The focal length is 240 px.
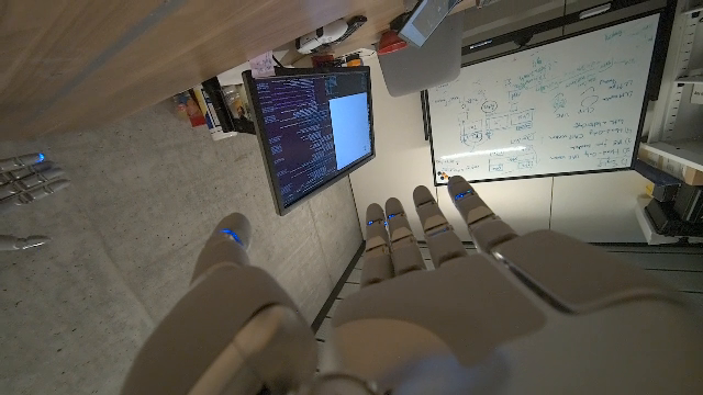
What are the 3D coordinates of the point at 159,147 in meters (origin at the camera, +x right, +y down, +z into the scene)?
(-0.826, -0.244, 1.043)

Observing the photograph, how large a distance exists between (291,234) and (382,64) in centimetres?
119.3

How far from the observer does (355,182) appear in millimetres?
2646

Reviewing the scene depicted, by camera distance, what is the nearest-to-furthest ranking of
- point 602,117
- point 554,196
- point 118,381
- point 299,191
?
point 299,191, point 118,381, point 602,117, point 554,196

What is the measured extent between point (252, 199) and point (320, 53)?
0.848m

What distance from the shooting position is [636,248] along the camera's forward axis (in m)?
1.800

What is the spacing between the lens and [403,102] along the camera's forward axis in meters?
2.094

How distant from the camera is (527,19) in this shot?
1.457m

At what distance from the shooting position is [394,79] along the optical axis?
4.887 feet

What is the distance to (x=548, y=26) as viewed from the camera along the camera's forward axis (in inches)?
55.02

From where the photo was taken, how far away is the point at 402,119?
215.9 centimetres

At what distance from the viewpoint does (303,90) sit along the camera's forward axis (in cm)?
75.5

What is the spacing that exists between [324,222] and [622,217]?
230.4cm

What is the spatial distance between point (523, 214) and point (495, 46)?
126.3 cm

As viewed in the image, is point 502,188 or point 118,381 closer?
point 118,381

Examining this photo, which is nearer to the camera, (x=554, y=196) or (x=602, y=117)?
(x=602, y=117)

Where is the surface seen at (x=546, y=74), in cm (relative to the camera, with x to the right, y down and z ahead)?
(117.8, -75.8, 148.0)

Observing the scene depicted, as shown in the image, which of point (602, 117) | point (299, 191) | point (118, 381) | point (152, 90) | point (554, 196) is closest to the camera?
point (152, 90)

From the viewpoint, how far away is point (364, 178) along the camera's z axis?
8.450 ft

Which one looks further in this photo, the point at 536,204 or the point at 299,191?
the point at 536,204

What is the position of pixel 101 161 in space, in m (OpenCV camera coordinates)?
(-0.908, -0.159, 0.881)

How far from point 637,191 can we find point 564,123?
80.9cm

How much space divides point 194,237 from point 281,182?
70.9 cm
